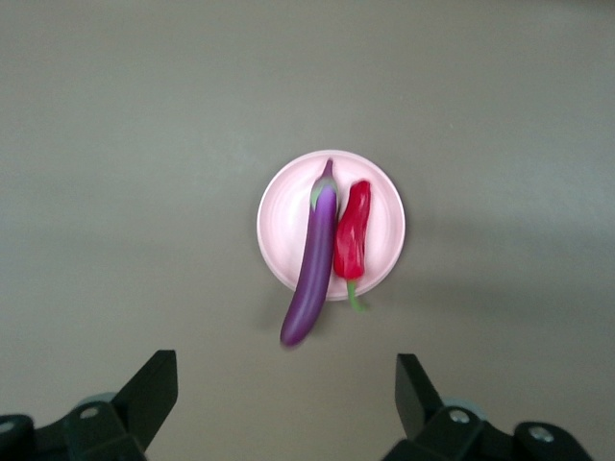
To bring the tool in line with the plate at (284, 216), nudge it left.
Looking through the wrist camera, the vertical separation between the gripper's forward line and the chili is 0.03 m up.
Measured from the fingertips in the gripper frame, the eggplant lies 0.02 m to the right, 0.00 m up and 0.31 m forward.
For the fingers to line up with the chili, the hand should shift 0.06 m to the right.
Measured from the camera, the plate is 0.52 m away.
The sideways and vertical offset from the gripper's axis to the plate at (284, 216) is 0.03 m to the left and 0.06 m up.
